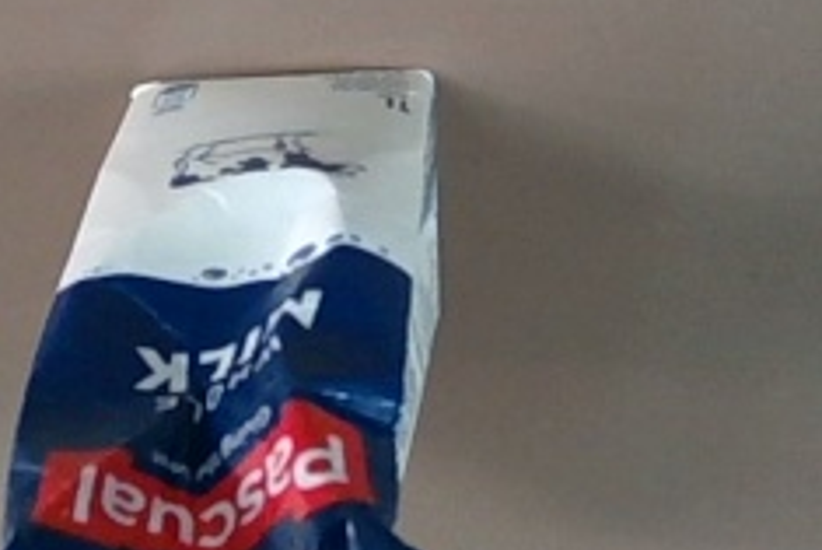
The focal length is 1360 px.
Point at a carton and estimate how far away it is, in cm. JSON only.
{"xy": [239, 446], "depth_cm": 19.6}
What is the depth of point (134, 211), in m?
0.261
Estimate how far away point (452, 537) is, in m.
0.385
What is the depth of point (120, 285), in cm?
23.9
